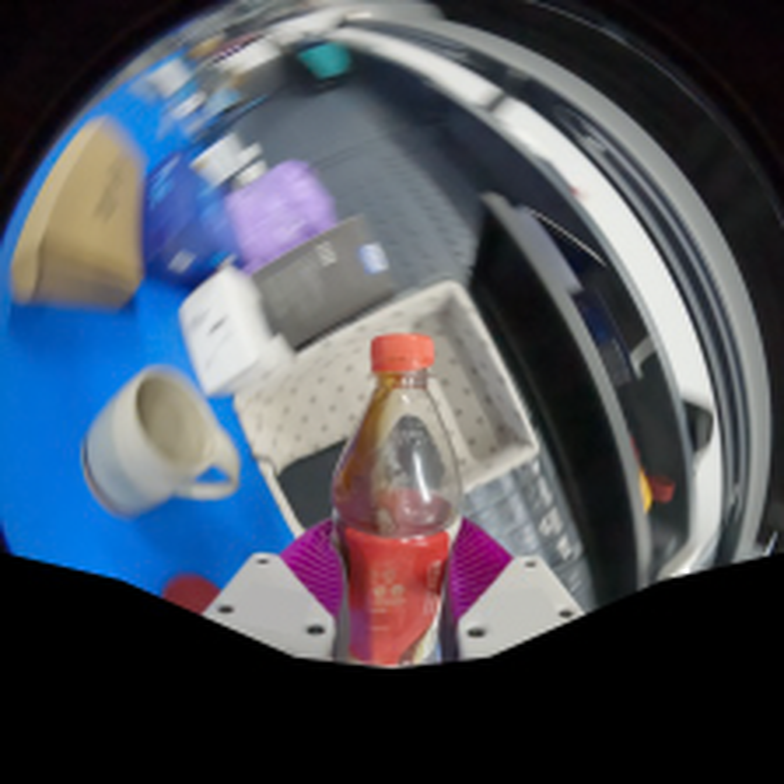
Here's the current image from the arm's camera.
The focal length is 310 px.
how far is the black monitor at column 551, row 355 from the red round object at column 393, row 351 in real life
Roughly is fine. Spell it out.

thirty-nine centimetres

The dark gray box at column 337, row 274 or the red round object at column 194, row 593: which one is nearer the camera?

the red round object

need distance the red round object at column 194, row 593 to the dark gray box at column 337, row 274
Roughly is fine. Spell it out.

forty-three centimetres

